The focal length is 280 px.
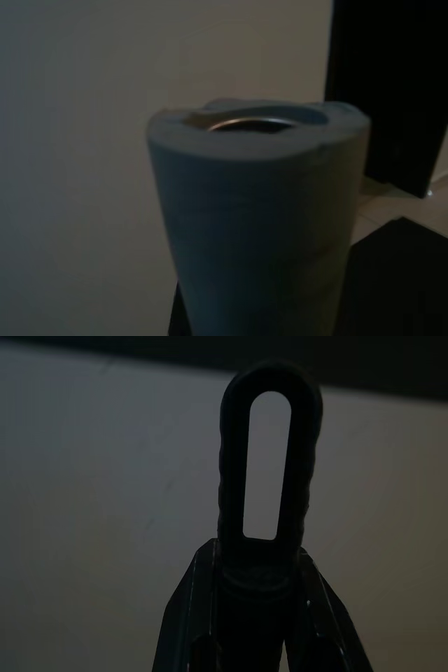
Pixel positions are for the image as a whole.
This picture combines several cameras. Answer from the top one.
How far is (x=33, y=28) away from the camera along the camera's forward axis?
0.375 meters

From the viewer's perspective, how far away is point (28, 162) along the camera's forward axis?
1.396 ft

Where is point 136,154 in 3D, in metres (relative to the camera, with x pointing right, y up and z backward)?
(-0.153, 0.017, -0.502)

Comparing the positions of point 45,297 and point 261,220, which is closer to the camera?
point 261,220

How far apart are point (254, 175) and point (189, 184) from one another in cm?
2.9

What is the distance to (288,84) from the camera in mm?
606

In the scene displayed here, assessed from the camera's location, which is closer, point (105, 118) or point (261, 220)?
point (261, 220)

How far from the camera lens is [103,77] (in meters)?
0.431

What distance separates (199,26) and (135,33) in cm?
10.8

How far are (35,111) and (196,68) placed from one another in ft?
0.838

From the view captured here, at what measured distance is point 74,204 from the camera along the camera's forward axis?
1.578 feet

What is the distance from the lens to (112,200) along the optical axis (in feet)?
1.679

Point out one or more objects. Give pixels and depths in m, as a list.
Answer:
- pole [258,211]: 0.125 m

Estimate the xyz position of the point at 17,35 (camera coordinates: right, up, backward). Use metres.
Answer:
(-0.267, 0.166, -0.369)

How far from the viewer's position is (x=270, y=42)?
549 mm

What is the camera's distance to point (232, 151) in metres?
0.127

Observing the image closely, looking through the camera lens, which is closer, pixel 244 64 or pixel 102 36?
pixel 102 36

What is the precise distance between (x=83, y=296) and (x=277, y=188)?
57.4cm
